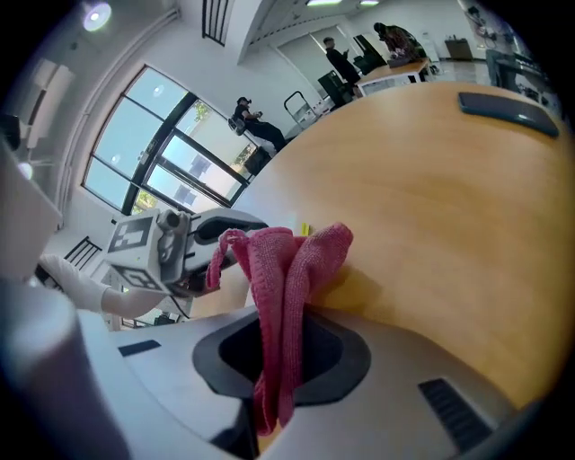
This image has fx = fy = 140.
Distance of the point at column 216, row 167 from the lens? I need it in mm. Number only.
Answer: 2930
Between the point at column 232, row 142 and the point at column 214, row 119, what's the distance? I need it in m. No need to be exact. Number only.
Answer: 0.72
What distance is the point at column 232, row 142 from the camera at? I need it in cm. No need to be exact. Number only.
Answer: 280
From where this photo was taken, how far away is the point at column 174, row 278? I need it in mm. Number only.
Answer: 116
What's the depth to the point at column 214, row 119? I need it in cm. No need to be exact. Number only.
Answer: 238
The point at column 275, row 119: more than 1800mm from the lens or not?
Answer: Yes.
